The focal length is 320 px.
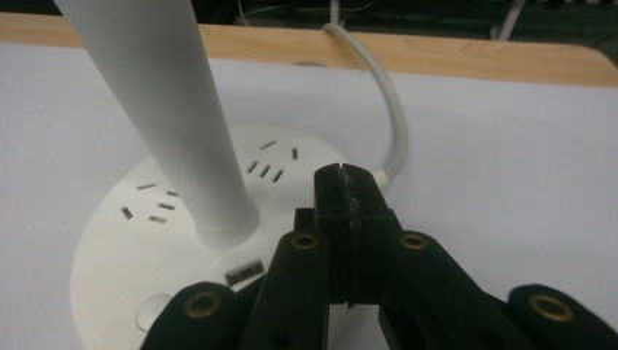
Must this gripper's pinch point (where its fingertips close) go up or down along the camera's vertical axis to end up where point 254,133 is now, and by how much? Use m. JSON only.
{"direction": "up", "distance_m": 0.026}

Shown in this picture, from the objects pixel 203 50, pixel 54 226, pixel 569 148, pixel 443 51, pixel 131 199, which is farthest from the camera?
pixel 443 51

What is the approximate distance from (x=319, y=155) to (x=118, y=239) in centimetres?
8.8

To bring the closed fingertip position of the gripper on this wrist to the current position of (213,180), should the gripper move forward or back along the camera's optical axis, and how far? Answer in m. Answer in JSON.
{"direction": "back", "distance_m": 0.020}

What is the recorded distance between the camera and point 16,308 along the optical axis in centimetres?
13.4

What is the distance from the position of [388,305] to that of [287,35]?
1.000ft

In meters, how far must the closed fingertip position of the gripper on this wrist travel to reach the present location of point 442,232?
0.069

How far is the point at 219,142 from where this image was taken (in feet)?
0.283

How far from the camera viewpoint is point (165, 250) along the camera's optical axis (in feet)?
0.379

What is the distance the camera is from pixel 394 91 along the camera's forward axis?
21.6 centimetres

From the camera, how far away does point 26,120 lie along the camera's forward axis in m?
0.218

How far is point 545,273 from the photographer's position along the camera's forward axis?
13.5cm

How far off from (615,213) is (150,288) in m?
0.206

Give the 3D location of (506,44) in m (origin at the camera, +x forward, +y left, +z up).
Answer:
(0.296, -0.186, 0.123)

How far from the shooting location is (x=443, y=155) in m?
0.181

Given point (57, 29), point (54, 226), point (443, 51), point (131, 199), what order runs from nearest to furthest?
point (131, 199) < point (54, 226) < point (443, 51) < point (57, 29)

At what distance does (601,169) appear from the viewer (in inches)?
6.65

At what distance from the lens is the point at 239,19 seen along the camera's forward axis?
1.647m

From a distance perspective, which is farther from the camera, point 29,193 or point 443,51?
point 443,51

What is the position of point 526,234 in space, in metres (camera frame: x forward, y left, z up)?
(0.147, -0.102, -0.028)

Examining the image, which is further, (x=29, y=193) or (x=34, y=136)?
(x=34, y=136)

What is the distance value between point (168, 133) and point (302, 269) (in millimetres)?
46

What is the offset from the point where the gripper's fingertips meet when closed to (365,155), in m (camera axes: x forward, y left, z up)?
(0.072, -0.024, 0.018)

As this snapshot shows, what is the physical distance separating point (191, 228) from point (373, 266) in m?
0.075

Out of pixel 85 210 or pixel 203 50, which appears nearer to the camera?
pixel 203 50

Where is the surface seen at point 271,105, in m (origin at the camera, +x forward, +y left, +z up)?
(0.217, 0.025, 0.047)

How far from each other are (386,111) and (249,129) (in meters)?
0.098
